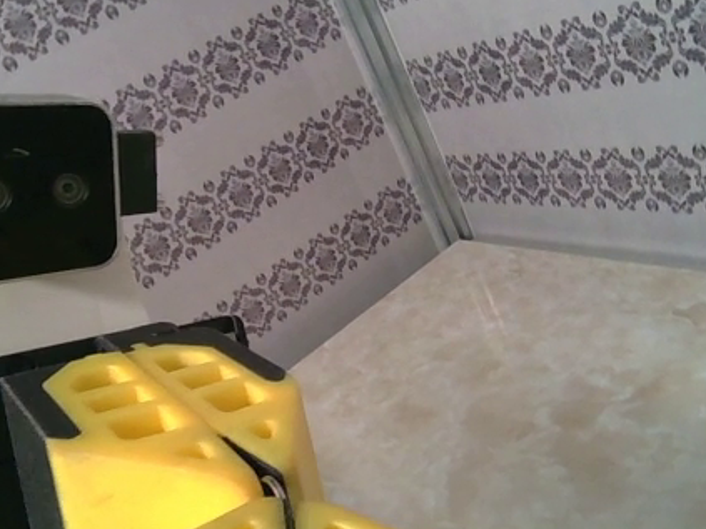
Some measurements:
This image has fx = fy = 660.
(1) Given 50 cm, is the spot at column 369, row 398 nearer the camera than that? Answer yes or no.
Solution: no
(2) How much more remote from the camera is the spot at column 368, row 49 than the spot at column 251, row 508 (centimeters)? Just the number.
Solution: 75.4
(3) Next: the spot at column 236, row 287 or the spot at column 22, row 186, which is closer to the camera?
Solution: spot at column 22, row 186
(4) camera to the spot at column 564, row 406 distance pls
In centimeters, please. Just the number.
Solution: 54.3
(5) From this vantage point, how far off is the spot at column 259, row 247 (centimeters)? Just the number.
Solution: 80.9
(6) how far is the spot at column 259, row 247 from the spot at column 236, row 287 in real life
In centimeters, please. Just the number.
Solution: 5.7
